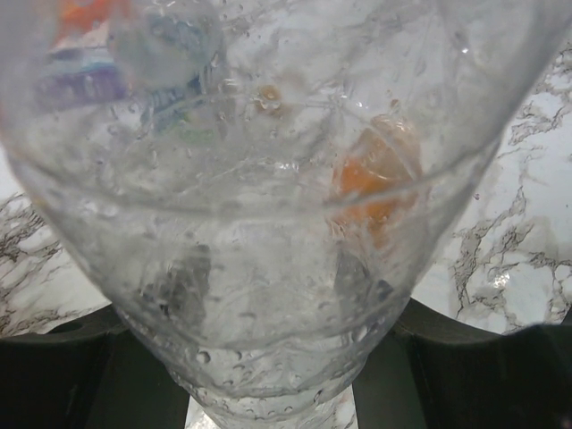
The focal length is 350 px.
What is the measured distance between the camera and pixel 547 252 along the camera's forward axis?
29.9cm

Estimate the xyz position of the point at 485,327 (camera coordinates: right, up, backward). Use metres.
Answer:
(0.154, -0.085, -0.270)

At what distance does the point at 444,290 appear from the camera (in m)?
0.28

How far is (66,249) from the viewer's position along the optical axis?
0.31m

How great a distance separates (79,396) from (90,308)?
0.852 feet

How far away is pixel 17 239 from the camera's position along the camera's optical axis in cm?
31.2

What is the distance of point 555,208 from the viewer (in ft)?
1.05

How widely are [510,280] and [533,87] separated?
0.25m

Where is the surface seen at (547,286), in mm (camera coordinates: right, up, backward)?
(213, -56, -285)

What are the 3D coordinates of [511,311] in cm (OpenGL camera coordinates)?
(17.7, -7.4, -27.5)

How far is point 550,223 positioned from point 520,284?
0.07m

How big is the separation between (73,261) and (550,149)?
468 mm

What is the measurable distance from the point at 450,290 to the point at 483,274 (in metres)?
0.03

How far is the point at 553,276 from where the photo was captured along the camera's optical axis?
288 mm

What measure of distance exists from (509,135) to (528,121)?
0.03 metres

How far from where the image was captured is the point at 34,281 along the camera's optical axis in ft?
0.96

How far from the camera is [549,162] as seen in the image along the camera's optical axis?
1.129 ft

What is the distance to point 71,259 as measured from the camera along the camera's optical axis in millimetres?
301
